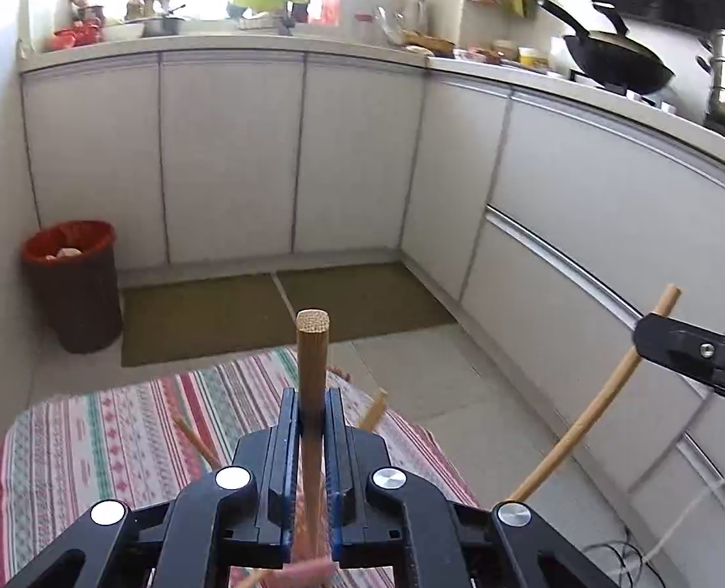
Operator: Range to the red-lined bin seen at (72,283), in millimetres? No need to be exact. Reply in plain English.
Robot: Maybe 774 millimetres.
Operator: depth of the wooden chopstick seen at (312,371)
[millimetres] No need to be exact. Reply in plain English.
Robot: Its depth is about 103 millimetres.
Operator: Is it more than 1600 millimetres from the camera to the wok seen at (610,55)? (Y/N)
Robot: N
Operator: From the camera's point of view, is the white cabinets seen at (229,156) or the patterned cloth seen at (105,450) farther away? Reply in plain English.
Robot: The white cabinets, by depth.
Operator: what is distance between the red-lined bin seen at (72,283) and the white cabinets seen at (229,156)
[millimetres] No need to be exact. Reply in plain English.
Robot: Approximately 559 millimetres.
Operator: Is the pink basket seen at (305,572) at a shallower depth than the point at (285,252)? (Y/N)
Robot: Y
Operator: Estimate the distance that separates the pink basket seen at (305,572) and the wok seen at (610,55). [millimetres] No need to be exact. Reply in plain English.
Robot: About 1159 millimetres, straight-line.
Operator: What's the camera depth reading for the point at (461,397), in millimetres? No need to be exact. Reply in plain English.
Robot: It's 997 millimetres away.
